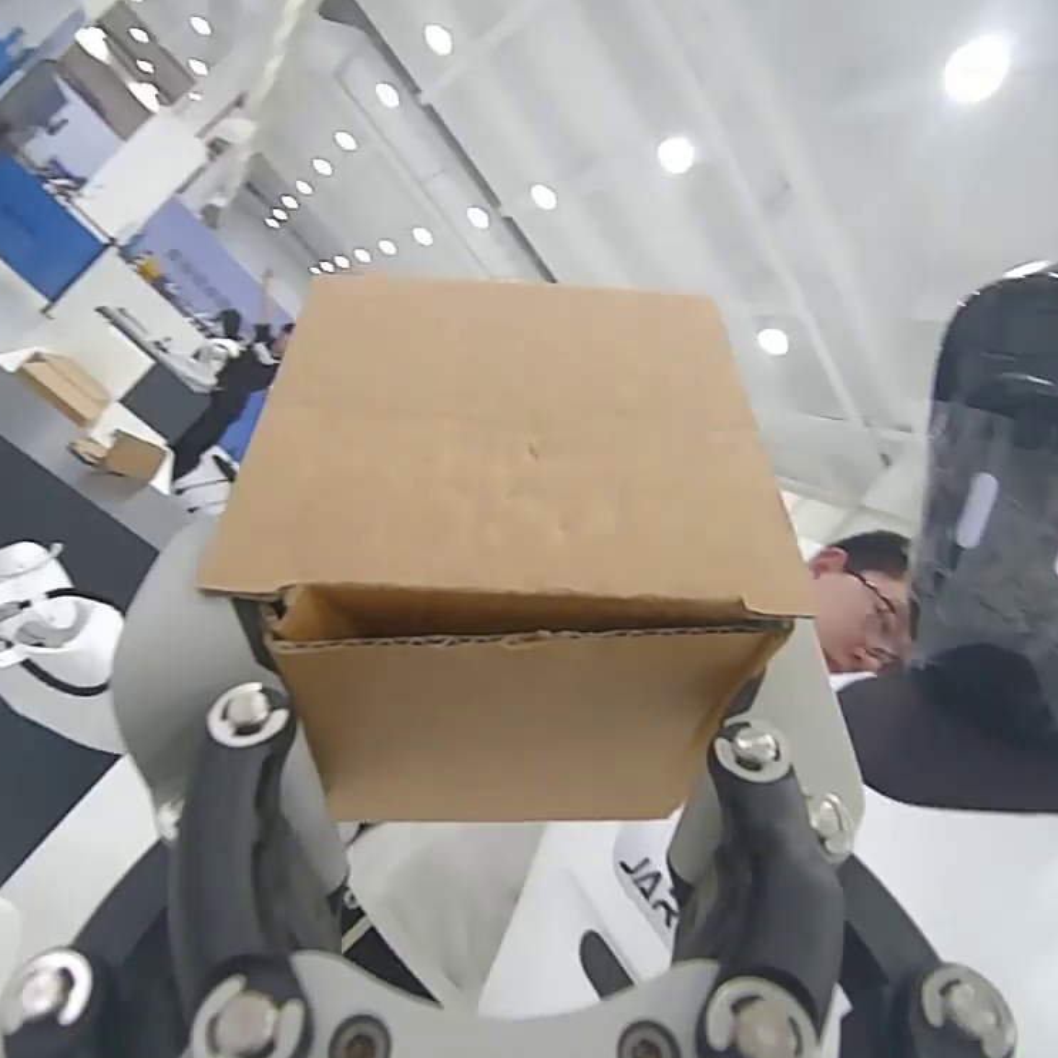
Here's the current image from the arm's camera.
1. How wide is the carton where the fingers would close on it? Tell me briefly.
0.084 m, roughly.
